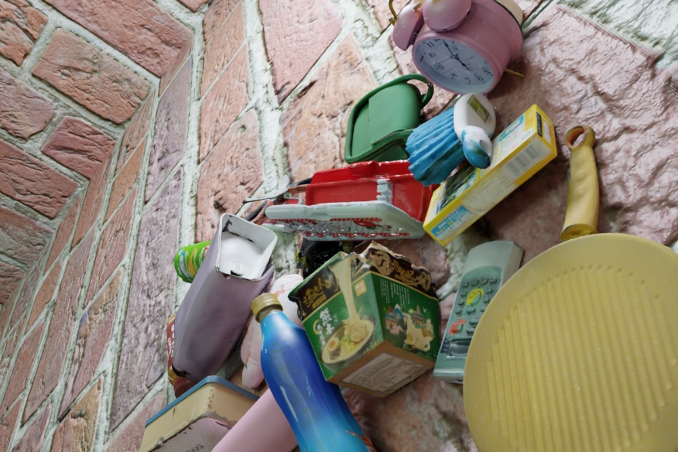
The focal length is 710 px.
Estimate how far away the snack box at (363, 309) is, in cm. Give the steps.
Endpoints: (338, 253), (398, 389)
True size ≈ 14.3 cm
Size in the image = √((398 - 338)² + (389 - 253)²) = 149 px
Depth = focal length × true size / size in the image = 710 × 14.3 / 149 = 68.1 cm
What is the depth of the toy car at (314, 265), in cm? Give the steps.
Endpoints: (333, 241), (302, 319)
True size ≈ 9.9 cm
Size in the image = √((333 - 302)² + (319 - 241)²) = 84 px
Depth = focal length × true size / size in the image = 710 × 9.9 / 84 = 83.7 cm
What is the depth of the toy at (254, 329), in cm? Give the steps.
Endpoints: (302, 276), (241, 381)
True size ≈ 15.4 cm
Size in the image = √((302 - 241)² + (381 - 276)²) = 121 px
Depth = focal length × true size / size in the image = 710 × 15.4 / 121 = 90.4 cm
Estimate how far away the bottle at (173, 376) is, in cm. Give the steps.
Endpoints: (169, 319), (189, 389)
True size ≈ 11.0 cm
Size in the image = √((189 - 169)² + (389 - 319)²) = 73 px
Depth = focal length × true size / size in the image = 710 × 11.0 / 73 = 107.0 cm
